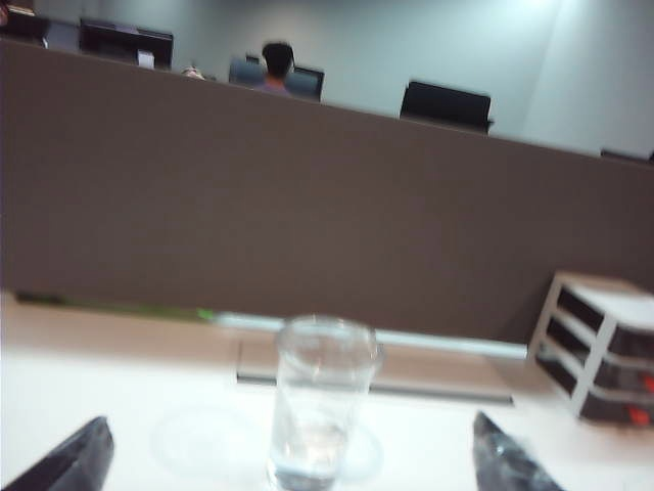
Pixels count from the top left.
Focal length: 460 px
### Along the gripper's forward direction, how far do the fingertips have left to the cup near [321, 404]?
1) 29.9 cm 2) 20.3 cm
2

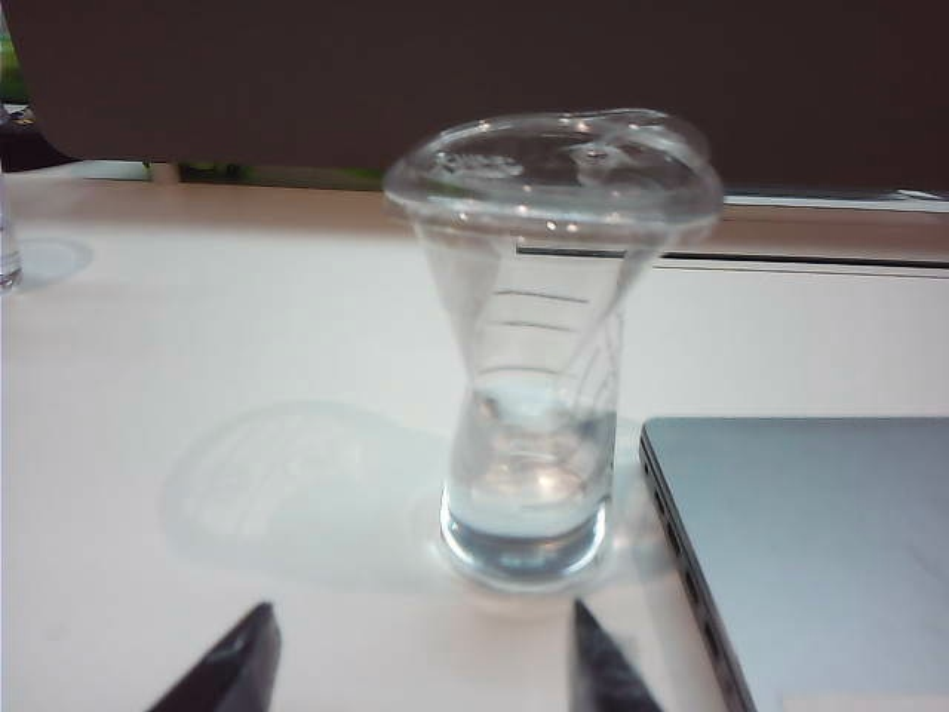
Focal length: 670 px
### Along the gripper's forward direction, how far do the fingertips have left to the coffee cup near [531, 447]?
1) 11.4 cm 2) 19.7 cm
1

